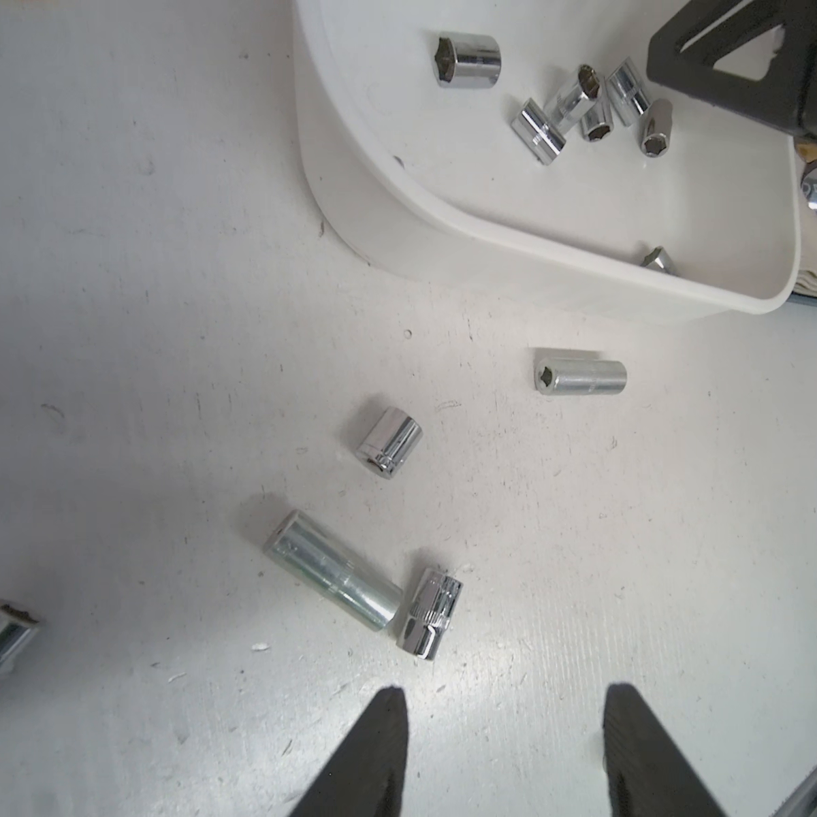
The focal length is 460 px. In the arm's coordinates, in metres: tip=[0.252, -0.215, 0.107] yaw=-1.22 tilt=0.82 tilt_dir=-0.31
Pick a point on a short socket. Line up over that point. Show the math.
Short socket: at (534, 129)
Spot straight below the gripper: (354, 613)
Offset right in the picture ≈ 0.086 m
Offset up in the picture ≈ 0.211 m
Picture right, in the arm's axes = (cos(yaw), sin(yaw)) = (cos(-1.22), sin(-1.22)) = (0.344, -0.939)
Picture up, in the arm's axes = (-sin(yaw), cos(yaw)) = (0.939, 0.344)
Move = offset right × picture right + offset up × picture up = 0.086 × (0.344, -0.939) + 0.211 × (0.939, 0.344) = (0.228, -0.008) m
New position = tip + move = (0.252, -0.215) + (0.228, -0.008) = (0.480, -0.223) m
Distance to move = √(0.228² + (-0.008)²) = 0.228 m
Lined up already (within 0.02 m)? 0.228 ≥ 0.02, so no
